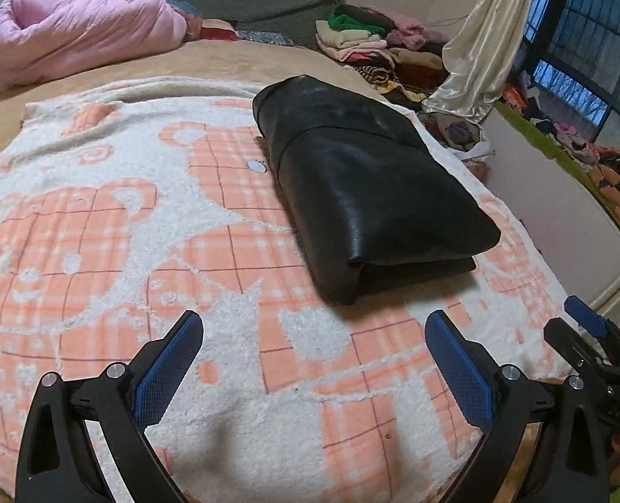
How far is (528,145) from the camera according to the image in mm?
1237

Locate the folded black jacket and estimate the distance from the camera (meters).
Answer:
(371, 188), 0.212 meters

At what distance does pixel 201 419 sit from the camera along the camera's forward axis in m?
0.142

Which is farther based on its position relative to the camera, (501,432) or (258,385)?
(258,385)

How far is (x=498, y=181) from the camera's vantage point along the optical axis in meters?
1.495

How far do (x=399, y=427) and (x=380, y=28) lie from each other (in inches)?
75.96

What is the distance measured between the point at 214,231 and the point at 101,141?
25.8 centimetres

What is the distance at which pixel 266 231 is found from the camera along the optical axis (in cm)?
26.8

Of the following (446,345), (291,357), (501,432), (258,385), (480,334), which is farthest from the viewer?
(480,334)

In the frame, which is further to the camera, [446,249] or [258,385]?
[446,249]

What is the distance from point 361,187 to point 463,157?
145.7cm

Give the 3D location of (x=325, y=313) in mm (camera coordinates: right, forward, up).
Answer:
(13, 226, -52)

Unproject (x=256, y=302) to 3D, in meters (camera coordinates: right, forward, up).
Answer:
(-0.043, 0.214, -0.041)

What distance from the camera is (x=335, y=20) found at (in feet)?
4.209

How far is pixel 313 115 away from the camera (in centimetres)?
26.7

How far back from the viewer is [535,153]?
1199mm

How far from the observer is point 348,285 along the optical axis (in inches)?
8.40

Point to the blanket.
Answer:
(67, 241)

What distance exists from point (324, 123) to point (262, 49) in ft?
4.160
